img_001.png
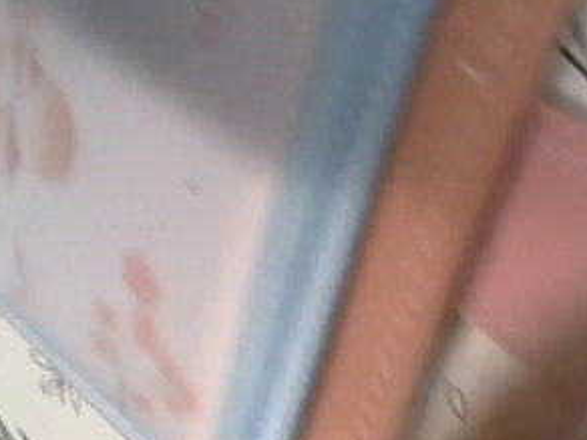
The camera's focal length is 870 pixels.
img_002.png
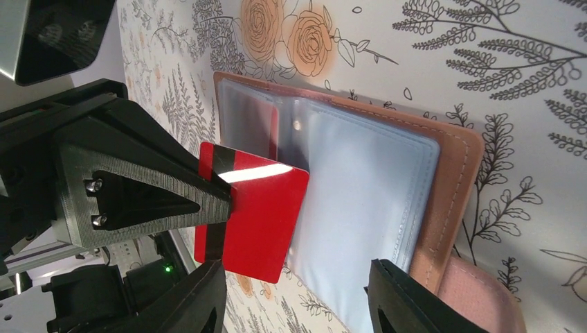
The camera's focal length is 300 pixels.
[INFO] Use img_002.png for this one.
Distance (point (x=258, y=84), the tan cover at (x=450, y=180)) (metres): 0.103
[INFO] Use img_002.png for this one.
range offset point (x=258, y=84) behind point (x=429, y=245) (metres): 0.056
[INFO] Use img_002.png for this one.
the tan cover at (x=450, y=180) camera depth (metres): 0.089
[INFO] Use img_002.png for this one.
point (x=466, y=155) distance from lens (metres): 0.085
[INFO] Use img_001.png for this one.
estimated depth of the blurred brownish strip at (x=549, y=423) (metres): 0.078
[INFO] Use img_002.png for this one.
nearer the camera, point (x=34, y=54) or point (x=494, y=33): point (x=494, y=33)
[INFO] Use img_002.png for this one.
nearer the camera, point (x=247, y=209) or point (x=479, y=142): point (x=479, y=142)
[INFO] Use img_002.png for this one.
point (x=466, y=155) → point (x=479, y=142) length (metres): 0.005
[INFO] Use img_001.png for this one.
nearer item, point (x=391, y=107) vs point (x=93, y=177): point (x=391, y=107)
